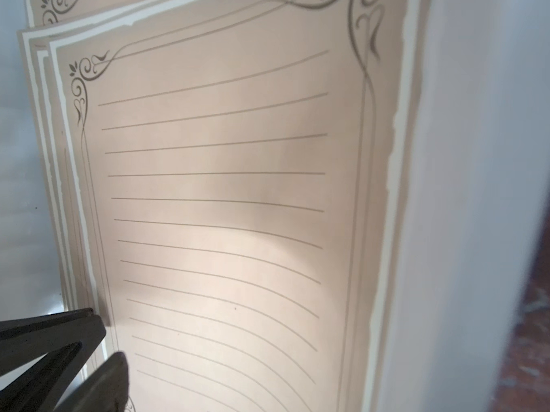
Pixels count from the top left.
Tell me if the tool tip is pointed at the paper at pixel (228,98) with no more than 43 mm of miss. no
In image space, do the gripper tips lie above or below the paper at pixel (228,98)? below
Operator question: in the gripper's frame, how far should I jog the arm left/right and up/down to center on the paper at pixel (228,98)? left 0.008 m and up 0.075 m
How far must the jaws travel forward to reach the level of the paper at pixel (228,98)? 0.058 m
